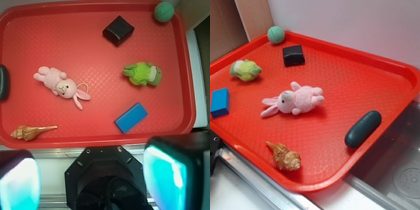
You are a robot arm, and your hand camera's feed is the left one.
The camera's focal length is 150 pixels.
Question: What distance is the green animal near [143, 73] from the camera at? Answer in centimeters. Digits only.
Answer: 26.5

Question: how long the green animal near [143, 73] in real life
Answer in centimeters. Digits only.
Answer: 7.1

Question: Determine the length of the blue block near [131, 117]. Answer in centimeters. Digits only.
Answer: 6.3

Question: Would you mind estimating how wide the green animal near [143, 73] is? Answer in centimeters. Digits only.
Answer: 4.4

